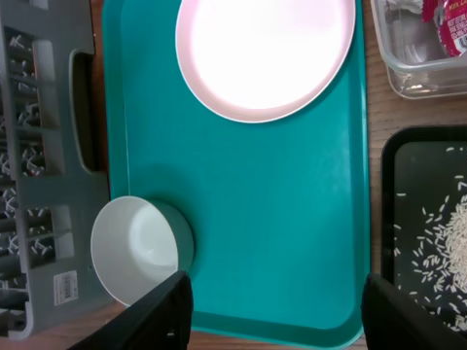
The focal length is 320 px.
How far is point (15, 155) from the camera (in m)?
0.32
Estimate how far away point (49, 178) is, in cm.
34.1
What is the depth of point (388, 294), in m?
0.08
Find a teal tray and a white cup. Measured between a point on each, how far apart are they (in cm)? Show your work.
Teal tray: at (264, 183), depth ≈ 32.8 cm
White cup: at (143, 241), depth ≈ 38.2 cm
Difference in the image plane ≈ 16.5 cm
Depth difference = 38.2 - 32.8 = 5.4 cm
Distance = sqrt(difference in the image plane^2 + depth difference^2) = sqrt(16.5^2 + 5.4^2) = 17.4 cm
